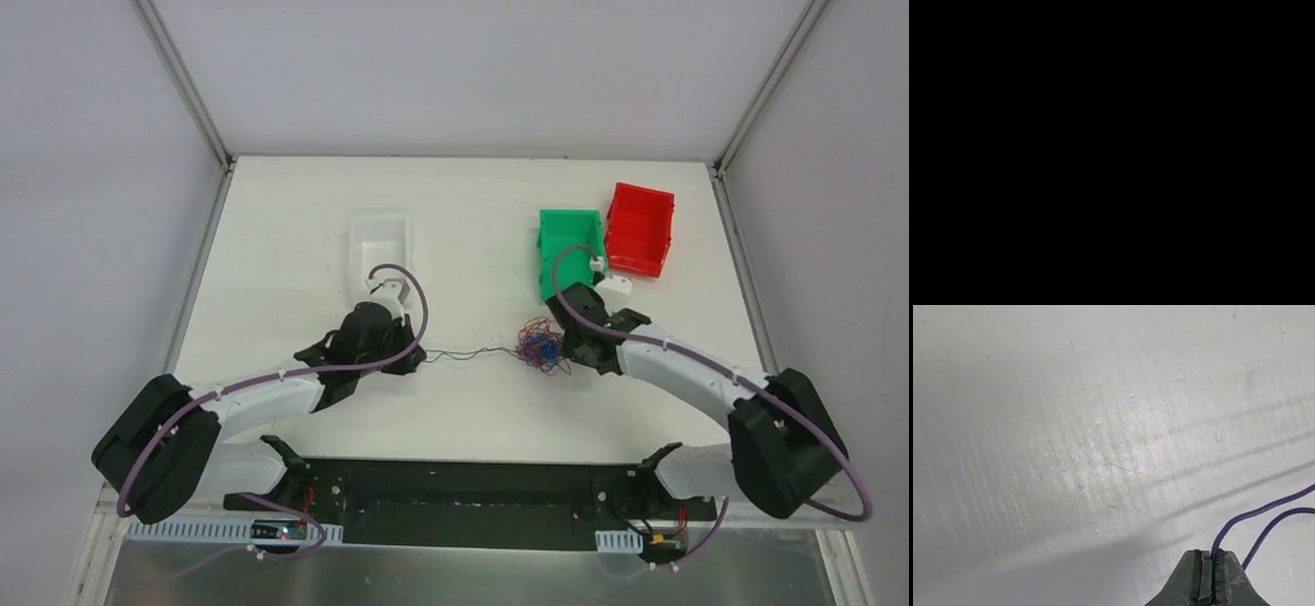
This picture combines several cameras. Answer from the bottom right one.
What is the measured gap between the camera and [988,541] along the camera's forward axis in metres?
0.163

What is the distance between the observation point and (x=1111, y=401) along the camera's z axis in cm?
17.2

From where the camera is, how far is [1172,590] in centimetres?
10.6

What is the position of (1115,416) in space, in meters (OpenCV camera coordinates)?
(0.001, -0.013, 0.172)

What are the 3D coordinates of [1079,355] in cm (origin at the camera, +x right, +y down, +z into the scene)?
(-1.0, -3.2, 17.0)

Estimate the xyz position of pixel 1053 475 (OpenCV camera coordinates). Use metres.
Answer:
(-0.018, 0.007, 0.167)

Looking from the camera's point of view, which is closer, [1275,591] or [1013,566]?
[1013,566]

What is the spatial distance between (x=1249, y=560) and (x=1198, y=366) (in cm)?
7.4

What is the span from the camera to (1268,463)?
18.4 centimetres

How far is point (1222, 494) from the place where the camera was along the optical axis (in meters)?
0.180

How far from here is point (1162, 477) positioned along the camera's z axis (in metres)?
0.175

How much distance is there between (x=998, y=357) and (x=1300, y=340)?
109 mm

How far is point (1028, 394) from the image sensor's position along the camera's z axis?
0.166 metres

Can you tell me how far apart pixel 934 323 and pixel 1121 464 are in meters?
0.068

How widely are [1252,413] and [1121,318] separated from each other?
0.057 meters

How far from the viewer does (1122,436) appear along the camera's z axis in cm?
17.2

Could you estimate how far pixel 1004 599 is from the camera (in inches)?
6.42

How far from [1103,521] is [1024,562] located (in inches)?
1.09

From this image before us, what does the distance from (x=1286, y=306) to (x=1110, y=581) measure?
12.1cm
